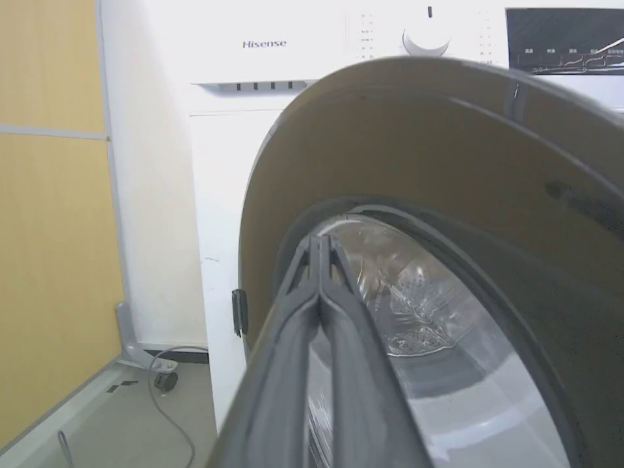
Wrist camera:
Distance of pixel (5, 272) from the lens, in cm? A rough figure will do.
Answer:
About 70 cm.
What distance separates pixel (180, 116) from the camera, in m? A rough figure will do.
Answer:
About 0.92 m.
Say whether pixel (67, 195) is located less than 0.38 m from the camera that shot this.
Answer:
No.
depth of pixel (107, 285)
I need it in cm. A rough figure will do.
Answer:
About 99 cm.
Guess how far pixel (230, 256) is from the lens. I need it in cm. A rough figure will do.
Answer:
About 44 cm.
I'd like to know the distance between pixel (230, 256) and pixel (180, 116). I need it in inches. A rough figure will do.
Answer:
About 26 in.
